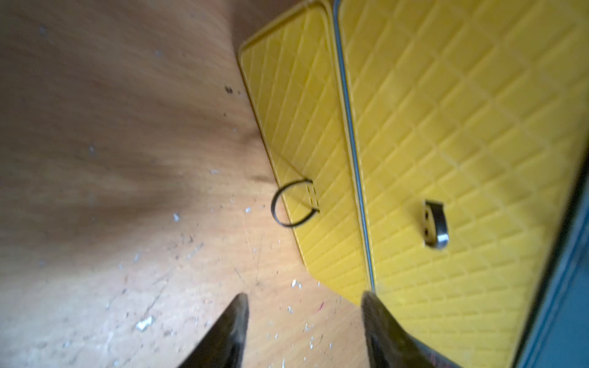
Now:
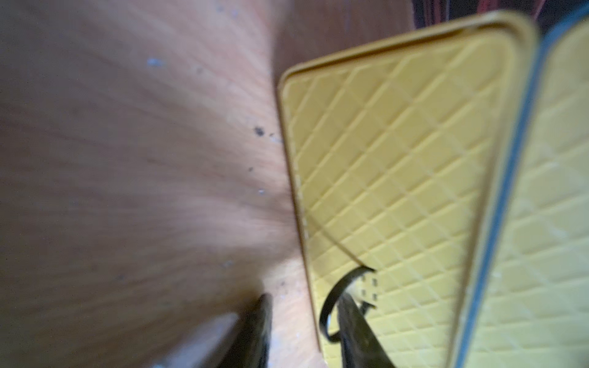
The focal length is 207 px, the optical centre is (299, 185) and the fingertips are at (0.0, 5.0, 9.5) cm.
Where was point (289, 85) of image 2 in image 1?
[242, 56]
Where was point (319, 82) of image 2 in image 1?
[257, 51]
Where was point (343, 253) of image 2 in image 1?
[294, 171]
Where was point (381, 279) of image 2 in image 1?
[316, 188]
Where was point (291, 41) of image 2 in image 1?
[249, 25]
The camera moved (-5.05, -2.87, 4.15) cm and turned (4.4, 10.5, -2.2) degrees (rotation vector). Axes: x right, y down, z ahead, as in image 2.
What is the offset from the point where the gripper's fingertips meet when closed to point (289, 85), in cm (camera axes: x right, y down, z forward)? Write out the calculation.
Same point in image 1: (242, 56)
Lens distortion: small
Without the rotation = (242, 56) rotated by (-4.4, -10.5, 2.2) degrees = (207, 67)
Shift in x = 207 − 289 = -82 px
Pixels from centre = 207 − 299 = -92 px
Depth = (focal length × move right − pixels from centre × move ahead) ÷ shift = (207 × (-5.05) − (-92) × 4.15) ÷ (-82) = (-1045.35 − (-381.8)) ÷ (-82) = -663.55 ÷ (-82) = 8.1 cm
Right of the camera ≈ -0.4 cm
Down from the camera ≈ -3.7 cm
Offset = (right, down, depth) − fingertips = (-0.4, -3.7, 8.1) − (0.0, 5.0, 9.5) = (-0.4, -8.7, -1.4) cm
If I closed now, would that point be between the fingertips? no
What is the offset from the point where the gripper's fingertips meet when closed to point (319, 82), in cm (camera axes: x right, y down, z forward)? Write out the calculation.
Same point in image 1: (257, 51)
Lens distortion: small
Without the rotation = (257, 51) rotated by (-4.4, -10.5, 2.2) degrees = (224, 64)
Shift in x = 224 − 319 = -95 px
Pixels from centre = 224 − 299 = -75 px
Depth = (focal length × move right − pixels from centre × move ahead) ÷ shift = (207 × (-5.05) − (-75) × 4.15) ÷ (-95) = (-1045.35 − (-311.25)) ÷ (-95) = -734.1 ÷ (-95) = 7.7 cm
Right of the camera ≈ 0.8 cm
Down from the camera ≈ -3.6 cm
Offset = (right, down, depth) − fingertips = (0.8, -3.6, 7.7) − (0.0, 5.0, 9.5) = (0.8, -8.6, -1.8) cm
If I closed now, would that point be between the fingertips? no
